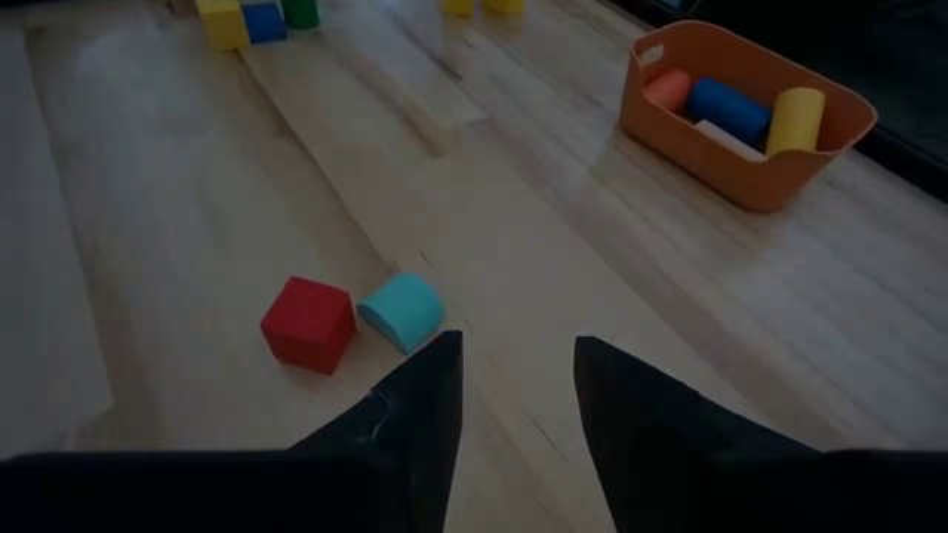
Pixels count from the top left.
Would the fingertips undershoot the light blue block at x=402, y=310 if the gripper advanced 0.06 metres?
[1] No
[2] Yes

[2] Yes

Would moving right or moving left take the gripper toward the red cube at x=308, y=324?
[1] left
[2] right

[1] left

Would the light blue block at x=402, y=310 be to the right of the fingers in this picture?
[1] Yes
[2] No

[2] No

